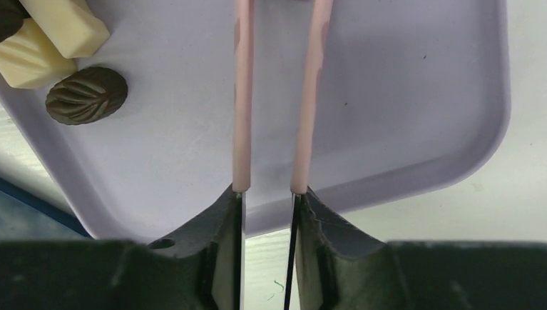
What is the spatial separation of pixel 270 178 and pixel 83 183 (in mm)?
104

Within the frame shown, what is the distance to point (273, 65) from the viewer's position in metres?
0.143

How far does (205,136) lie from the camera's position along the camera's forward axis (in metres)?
0.159

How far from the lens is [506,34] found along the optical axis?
0.134 metres

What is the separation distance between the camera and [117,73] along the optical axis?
0.478 feet

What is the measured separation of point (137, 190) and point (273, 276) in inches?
3.87

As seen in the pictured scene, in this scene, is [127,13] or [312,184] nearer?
[127,13]

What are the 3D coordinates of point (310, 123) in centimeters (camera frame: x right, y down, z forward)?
(1.4, -1.2, 11.3)

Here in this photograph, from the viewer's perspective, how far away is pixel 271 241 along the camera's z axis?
0.185 meters

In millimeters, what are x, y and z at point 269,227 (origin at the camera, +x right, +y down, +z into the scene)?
(-2, 42, 178)

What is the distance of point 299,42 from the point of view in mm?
139

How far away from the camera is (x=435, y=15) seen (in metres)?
0.132

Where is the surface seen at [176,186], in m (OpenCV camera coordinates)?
(-0.054, 0.018, 0.172)

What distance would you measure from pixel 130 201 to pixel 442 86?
17.6cm

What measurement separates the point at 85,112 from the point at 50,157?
4.1 cm

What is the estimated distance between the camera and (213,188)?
0.171 metres

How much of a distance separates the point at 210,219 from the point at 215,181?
0.077 metres

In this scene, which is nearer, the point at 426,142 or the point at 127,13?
the point at 127,13

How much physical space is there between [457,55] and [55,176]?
0.681ft

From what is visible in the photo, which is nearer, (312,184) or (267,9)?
(267,9)

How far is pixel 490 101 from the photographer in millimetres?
146
